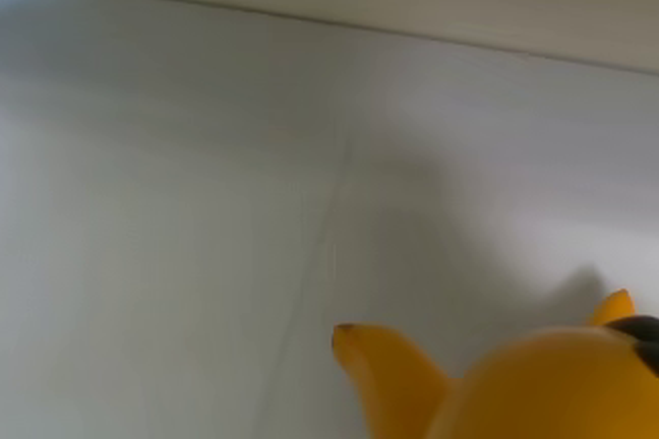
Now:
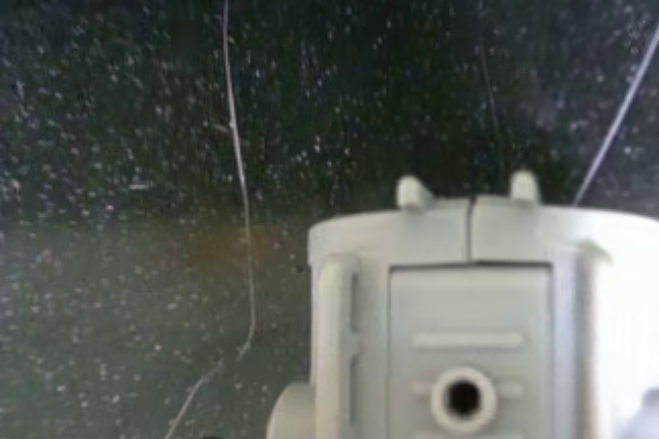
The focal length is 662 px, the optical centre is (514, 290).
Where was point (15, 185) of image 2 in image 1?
out of view
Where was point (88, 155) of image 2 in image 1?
out of view
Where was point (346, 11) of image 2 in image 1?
out of view
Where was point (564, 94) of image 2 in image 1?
out of view
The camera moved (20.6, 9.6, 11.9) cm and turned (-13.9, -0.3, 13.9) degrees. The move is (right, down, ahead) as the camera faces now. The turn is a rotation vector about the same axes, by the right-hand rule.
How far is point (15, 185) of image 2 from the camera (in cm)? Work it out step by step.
Same point in image 1: out of view, so can't triangulate
Estimated depth ≈ 14.6 cm
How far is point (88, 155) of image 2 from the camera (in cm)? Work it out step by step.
Same point in image 1: out of view, so can't triangulate
Estimated depth ≈ 14.4 cm
